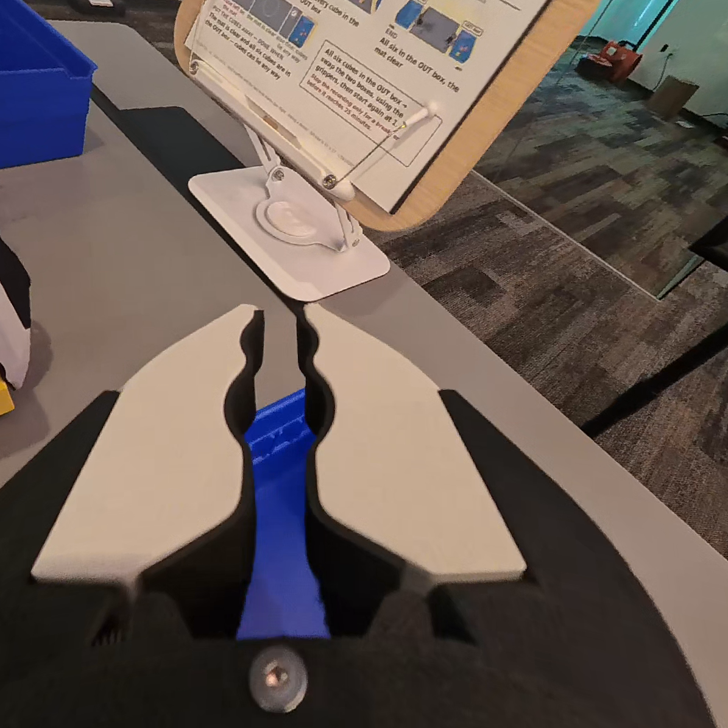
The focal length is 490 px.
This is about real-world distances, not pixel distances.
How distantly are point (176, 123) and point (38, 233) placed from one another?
0.970ft

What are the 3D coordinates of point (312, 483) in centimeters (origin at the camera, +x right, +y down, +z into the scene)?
(-0.9, 1.8, 7.8)

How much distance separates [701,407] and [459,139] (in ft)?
6.95

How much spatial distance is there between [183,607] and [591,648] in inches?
2.05

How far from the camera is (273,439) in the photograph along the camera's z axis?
0.30 meters

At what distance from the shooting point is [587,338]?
2115 mm

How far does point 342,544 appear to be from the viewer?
7.1cm

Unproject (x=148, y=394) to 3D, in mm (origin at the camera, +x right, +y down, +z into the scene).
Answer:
(-42, 6, 90)

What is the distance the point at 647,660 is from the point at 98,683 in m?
0.06

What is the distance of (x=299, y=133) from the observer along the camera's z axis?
1.323 feet

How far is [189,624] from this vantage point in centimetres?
28.0

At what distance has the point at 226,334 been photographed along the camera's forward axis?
0.11 meters

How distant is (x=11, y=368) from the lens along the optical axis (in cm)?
28.2

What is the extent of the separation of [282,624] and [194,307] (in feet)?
0.88

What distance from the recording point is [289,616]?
31.0 cm

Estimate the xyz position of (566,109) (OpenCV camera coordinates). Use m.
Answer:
(1.724, -2.275, 4.571)

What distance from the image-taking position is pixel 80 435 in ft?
0.26
